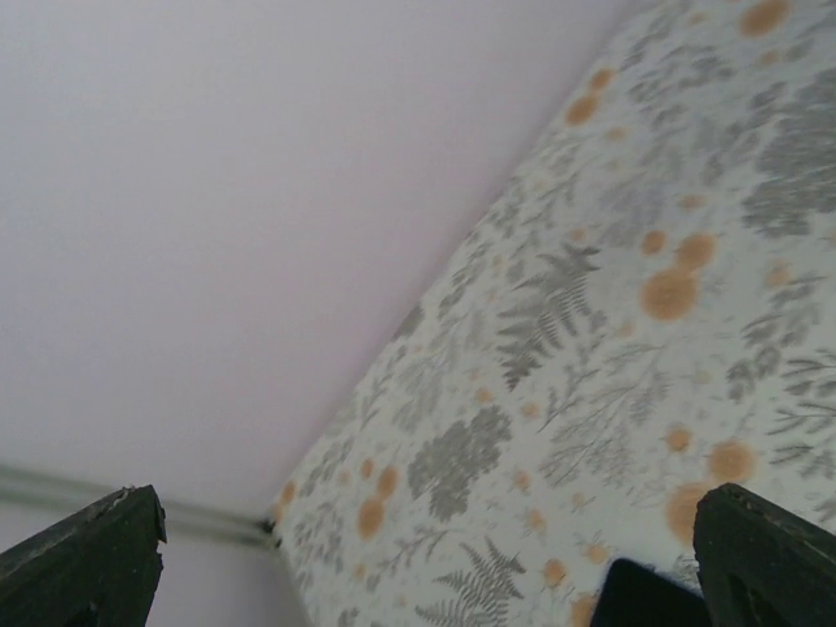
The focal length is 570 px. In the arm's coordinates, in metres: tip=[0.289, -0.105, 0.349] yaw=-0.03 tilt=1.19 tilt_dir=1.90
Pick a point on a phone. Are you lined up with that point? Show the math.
Phone: pixel (643, 600)
Going straight down, the gripper lands: below the image
Offset right in the image ~ -0.109 m
Offset up in the image ~ 0.036 m
Image right, in the arm's axes = (cos(yaw), sin(yaw)) = (cos(-0.03), sin(-0.03)) = (1.000, -0.030)
Image up, in the arm's axes = (-sin(yaw), cos(yaw)) = (0.030, 1.000)
Move = offset right * image right + offset up * image up = -0.109 * (1.000, -0.030) + 0.036 * (0.030, 1.000) = (-0.108, 0.039) m
Target = tip + move = (0.289, -0.105) + (-0.108, 0.039) = (0.181, -0.066) m
Length of the move = sqrt((-0.108)**2 + 0.039**2) = 0.115 m
Lined up (within 0.02 m)? 0.115 >= 0.02, so no
